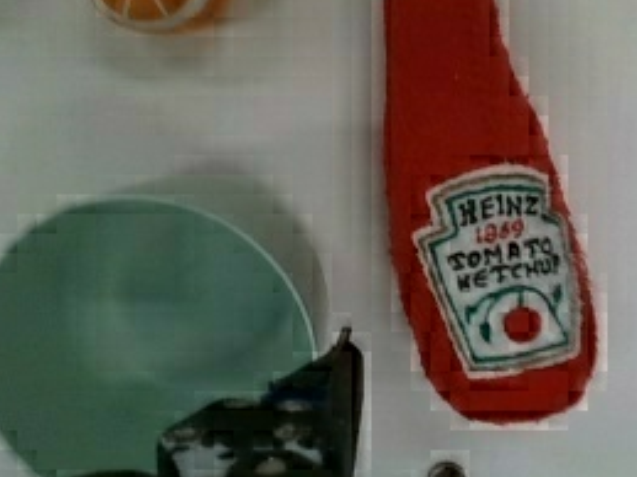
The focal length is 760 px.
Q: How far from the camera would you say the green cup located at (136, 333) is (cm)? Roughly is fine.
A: 33 cm
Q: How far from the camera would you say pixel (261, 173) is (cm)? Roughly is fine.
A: 32 cm
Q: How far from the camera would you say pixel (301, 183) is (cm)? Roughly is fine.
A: 32 cm
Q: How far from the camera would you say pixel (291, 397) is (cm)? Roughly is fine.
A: 13 cm
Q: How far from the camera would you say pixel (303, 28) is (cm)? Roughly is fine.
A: 33 cm
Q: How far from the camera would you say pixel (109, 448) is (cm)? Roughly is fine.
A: 32 cm
